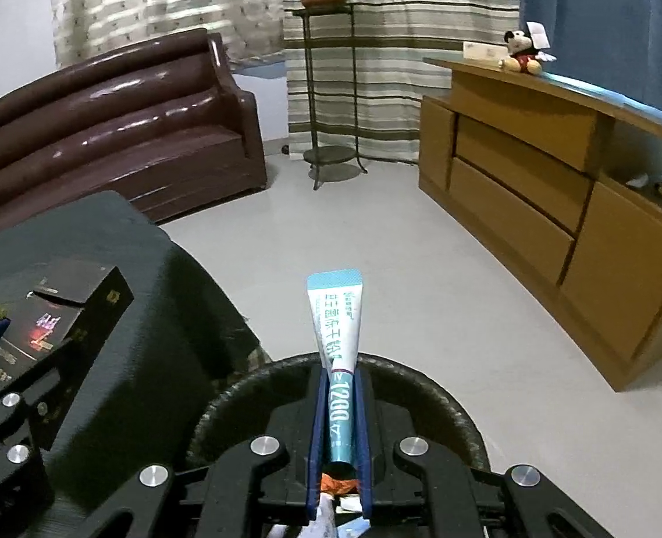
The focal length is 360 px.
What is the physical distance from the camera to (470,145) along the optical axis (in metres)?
1.185

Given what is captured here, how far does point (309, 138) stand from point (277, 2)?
91.7 cm

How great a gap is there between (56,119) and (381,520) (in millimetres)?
2303

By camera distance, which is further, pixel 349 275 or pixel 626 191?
pixel 626 191

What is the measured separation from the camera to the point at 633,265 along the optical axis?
61.1cm

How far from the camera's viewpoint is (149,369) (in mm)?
216

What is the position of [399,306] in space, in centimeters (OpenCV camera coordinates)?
(20.9, 11.2, 107.5)

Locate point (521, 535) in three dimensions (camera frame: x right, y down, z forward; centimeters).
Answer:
(3.5, 4.9, 4.5)

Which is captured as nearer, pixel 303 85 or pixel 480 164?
pixel 480 164

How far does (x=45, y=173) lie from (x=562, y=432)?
2483 millimetres

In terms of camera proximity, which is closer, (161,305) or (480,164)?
(161,305)

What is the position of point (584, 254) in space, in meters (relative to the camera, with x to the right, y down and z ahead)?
(0.661, -0.048, 0.770)

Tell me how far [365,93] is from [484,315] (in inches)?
54.28

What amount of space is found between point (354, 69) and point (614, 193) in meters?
1.408

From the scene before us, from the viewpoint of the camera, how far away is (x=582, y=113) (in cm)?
63.0

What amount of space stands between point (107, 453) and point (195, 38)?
2.220 meters

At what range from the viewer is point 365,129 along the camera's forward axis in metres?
1.905

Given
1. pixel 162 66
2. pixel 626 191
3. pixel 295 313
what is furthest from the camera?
pixel 162 66

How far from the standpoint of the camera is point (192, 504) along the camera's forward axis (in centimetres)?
5.8

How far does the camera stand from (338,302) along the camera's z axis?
0.137 metres

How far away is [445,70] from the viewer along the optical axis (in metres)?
1.555

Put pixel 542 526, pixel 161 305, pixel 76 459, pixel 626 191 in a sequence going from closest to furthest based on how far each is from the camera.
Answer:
pixel 542 526 → pixel 76 459 → pixel 161 305 → pixel 626 191

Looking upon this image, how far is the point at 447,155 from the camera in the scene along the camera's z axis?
4.428ft
